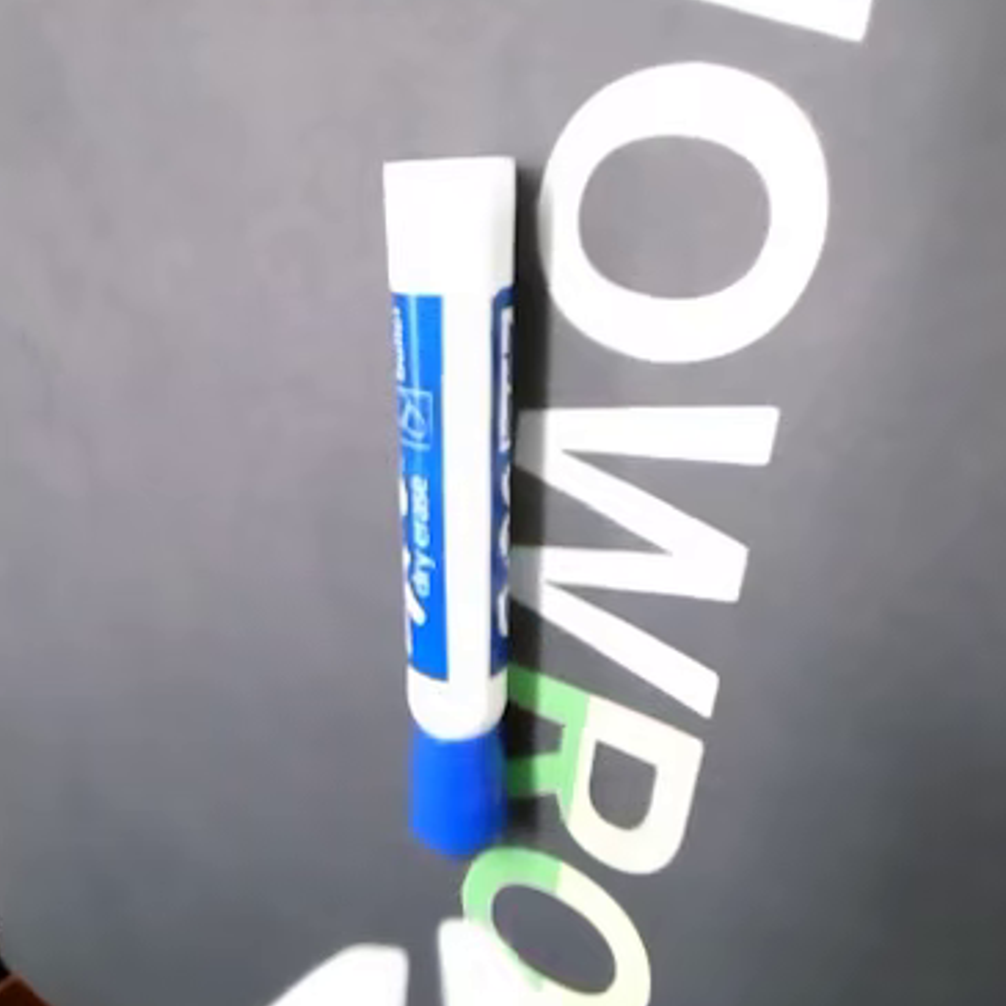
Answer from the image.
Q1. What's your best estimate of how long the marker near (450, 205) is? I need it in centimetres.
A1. 11.4 cm

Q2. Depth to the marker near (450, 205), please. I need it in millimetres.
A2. 131 mm

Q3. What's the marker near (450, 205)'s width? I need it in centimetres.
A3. 1.6 cm

